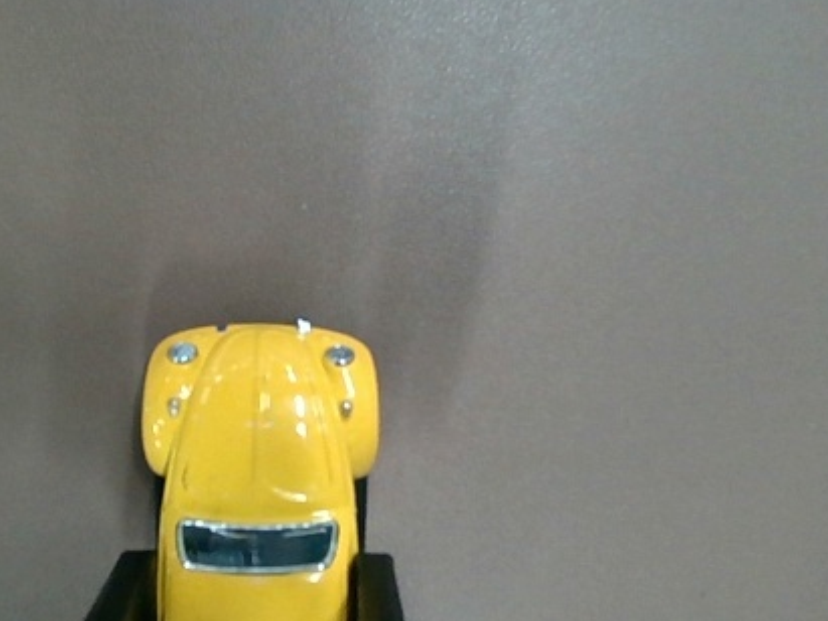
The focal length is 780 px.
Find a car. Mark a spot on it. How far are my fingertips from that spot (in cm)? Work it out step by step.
Where the fingertips would meet: pixel (259, 597), depth ≈ 16.4 cm
Car: pixel (256, 541), depth ≈ 13.8 cm
Forward = object depth − fingertip depth = 13.8 − 16.4 = -2.6 cm
Right of the fingertips ≈ 0.1 cm
Down from the fingertips ≈ -1.9 cm
Distance = √(forward² + right² + down²) = √((-2.6)² + 0.1² + (-1.9)²) = 3.2 cm
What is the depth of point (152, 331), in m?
0.164
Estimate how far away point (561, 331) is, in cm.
16.9
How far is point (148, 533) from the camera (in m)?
0.171
